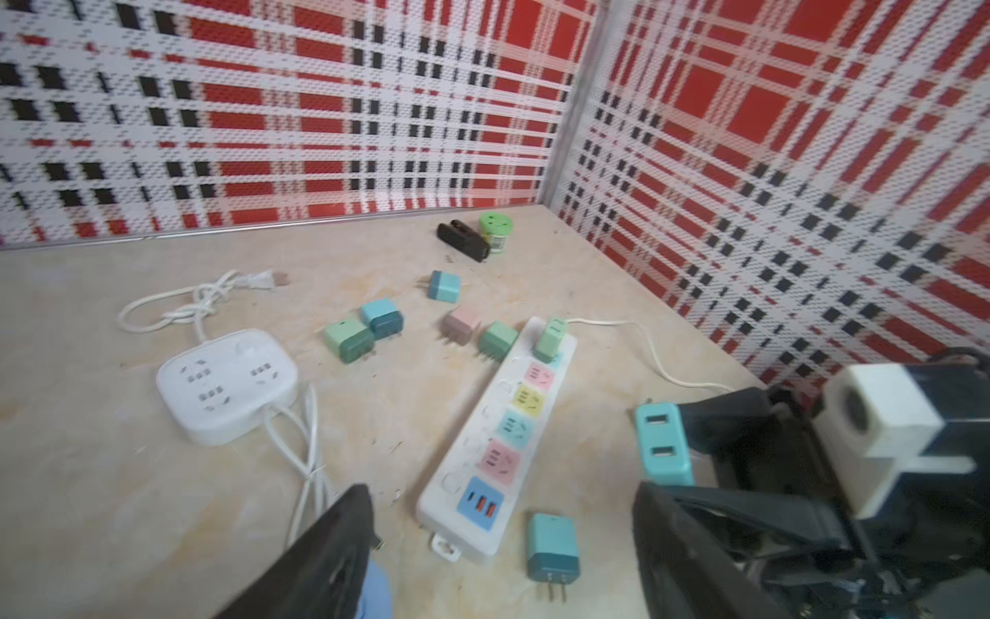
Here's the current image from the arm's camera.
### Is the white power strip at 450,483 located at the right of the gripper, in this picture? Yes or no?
no

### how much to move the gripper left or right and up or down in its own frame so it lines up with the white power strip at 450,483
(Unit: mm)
left by 45mm; down by 192mm

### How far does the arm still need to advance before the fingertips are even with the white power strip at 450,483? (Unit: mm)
157mm

